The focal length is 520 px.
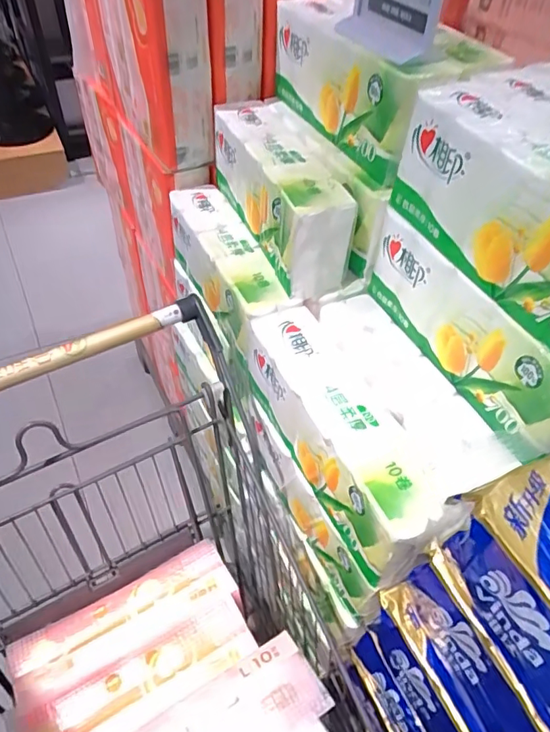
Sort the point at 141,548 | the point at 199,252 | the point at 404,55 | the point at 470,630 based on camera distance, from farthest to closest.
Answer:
the point at 199,252 > the point at 141,548 > the point at 404,55 > the point at 470,630

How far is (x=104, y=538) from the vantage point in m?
0.685

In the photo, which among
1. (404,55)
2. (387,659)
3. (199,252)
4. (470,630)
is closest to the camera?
(470,630)

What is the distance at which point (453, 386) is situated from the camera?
25.66 inches

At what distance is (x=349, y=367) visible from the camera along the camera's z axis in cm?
67.0

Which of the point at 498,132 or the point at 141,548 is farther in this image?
the point at 141,548

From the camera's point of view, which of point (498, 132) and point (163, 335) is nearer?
point (498, 132)

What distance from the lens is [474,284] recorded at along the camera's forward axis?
0.576 meters

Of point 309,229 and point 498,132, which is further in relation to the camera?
point 309,229

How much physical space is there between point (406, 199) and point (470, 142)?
11.6cm

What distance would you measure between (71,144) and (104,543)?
8.024 feet

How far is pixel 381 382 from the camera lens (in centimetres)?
65.8

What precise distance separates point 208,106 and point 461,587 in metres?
0.778

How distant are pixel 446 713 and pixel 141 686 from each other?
0.345 metres

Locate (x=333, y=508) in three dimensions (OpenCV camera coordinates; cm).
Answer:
(7.2, 17.8, 64.5)

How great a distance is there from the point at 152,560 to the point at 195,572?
0.065 m

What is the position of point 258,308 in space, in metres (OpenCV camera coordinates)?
(-0.024, -0.081, 0.734)

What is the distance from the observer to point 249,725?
542 millimetres

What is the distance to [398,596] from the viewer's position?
0.562 m

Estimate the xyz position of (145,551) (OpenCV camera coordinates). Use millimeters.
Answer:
(-181, 259, 724)

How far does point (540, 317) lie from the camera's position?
49.7 cm

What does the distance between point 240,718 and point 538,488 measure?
15.37 inches

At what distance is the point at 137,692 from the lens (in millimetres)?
609
